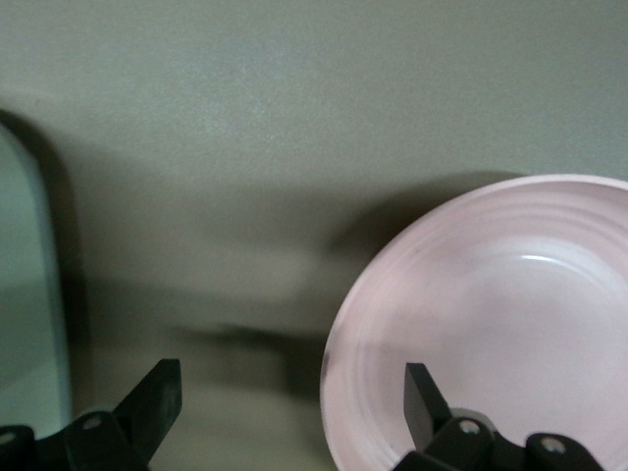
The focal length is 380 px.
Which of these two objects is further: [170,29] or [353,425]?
[353,425]

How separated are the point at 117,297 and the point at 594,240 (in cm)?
23.6

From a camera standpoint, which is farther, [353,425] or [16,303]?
[353,425]

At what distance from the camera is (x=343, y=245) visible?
18.7 cm

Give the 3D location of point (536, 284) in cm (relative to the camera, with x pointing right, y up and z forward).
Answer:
(10.7, -2.2, 18.5)

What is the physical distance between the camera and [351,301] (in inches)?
6.87

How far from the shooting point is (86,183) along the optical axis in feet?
0.595

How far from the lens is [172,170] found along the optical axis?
0.592ft

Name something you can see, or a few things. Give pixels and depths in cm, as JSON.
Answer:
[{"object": "pink plate", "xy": [510, 324], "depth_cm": 18.9}]

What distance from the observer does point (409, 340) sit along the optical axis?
19.2 cm

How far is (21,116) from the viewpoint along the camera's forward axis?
176mm

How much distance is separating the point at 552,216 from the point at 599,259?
0.033 m

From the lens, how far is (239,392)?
202mm

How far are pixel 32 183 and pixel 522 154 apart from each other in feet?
0.715

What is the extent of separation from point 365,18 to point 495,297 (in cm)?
14.4

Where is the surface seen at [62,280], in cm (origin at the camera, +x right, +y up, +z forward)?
(-12.9, -2.0, 19.1)

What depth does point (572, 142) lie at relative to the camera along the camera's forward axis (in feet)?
0.578

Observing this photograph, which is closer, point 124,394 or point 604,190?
point 604,190
